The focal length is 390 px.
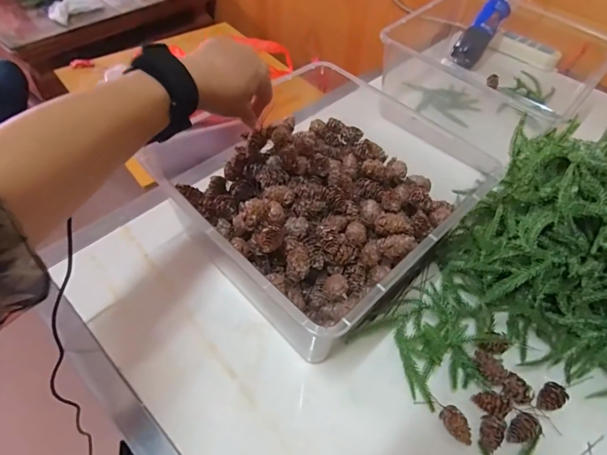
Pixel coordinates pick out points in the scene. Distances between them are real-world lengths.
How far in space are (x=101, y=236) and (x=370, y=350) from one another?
1.232 ft

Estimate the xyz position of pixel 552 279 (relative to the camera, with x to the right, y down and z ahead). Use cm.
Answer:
(27.6, 5.8, 42.6)

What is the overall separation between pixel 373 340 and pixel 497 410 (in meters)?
0.14

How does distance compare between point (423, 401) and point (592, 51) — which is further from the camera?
point (592, 51)

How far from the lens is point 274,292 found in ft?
1.06

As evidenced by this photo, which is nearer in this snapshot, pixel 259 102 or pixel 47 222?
pixel 47 222

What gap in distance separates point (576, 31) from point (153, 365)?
1.00 metres

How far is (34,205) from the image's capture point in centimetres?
25.8

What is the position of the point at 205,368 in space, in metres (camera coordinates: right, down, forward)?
(-0.104, 0.149, 0.422)

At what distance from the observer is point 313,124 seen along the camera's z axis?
54.8 centimetres

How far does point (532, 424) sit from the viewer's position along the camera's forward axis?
38.5cm

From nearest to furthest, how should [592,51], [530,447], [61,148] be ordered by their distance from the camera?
1. [61,148]
2. [530,447]
3. [592,51]

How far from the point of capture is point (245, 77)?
1.238 ft

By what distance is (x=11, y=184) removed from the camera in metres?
0.24

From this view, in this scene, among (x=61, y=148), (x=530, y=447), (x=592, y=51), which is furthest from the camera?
(x=592, y=51)

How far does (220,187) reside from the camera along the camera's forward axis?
505 mm

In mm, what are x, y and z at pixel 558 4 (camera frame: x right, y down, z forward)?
(539, -471, 797)

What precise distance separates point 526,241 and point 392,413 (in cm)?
23.0

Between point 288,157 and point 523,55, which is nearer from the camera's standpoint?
point 288,157

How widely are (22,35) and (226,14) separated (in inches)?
29.50

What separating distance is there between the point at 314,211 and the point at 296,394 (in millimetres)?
193

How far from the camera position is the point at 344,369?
427mm

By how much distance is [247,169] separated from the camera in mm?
474
